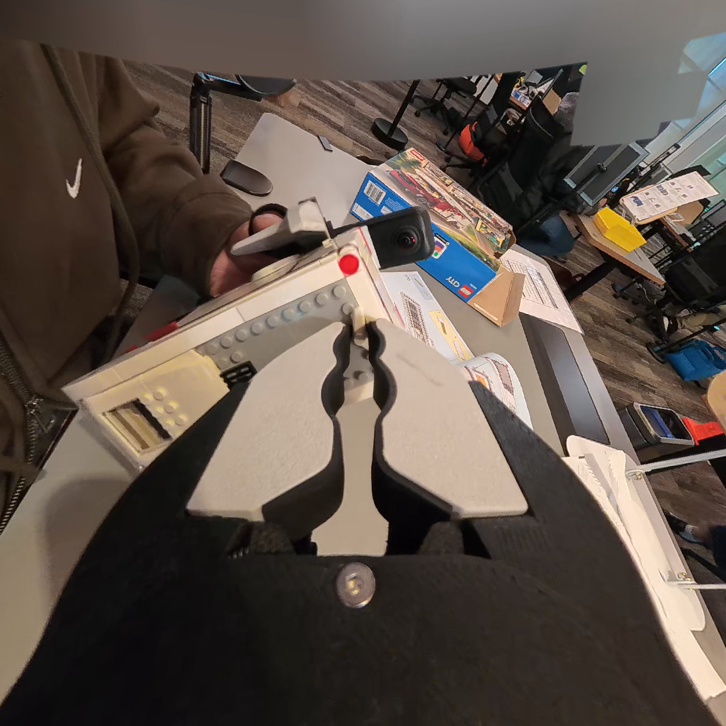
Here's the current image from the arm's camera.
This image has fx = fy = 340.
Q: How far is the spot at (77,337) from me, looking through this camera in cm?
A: 23.1 cm.
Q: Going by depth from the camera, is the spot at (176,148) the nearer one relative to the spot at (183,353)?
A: No.
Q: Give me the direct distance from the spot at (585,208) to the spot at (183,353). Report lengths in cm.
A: 266.3 cm.
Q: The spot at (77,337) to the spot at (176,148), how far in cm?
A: 21.2 cm.
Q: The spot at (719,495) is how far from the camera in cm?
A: 246.7 cm.
